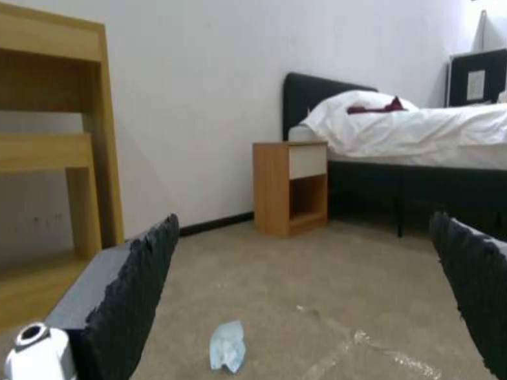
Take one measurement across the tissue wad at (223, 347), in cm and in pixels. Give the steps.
Actual span ≈ 10.3 cm
Edges: (209, 347), (245, 347)
Span in pixels = 245 - 209 = 36 px
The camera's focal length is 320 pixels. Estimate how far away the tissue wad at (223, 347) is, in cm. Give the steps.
Depth = focal length * actual span / span in pixels = 320 * 10.3 / 36 = 91.6 cm
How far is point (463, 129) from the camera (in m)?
1.596
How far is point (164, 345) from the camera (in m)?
0.977
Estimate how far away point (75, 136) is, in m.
1.152
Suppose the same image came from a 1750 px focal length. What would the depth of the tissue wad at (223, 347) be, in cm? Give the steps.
Depth = focal length * actual span / span in pixels = 1750 * 10.3 / 36 = 500.7 cm
